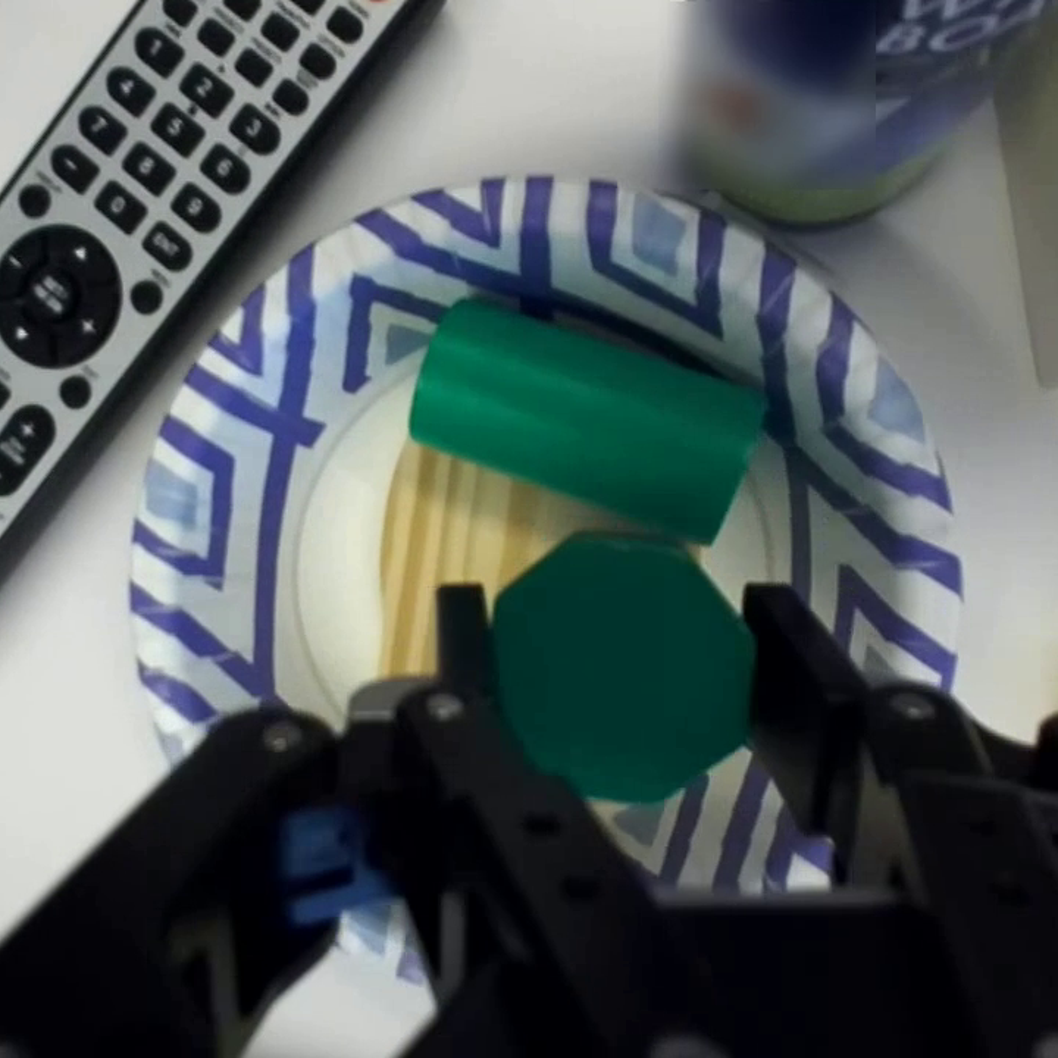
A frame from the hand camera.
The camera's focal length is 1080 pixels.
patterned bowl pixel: (213, 559)
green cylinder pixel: (589, 420)
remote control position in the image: (59, 294)
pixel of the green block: (625, 692)
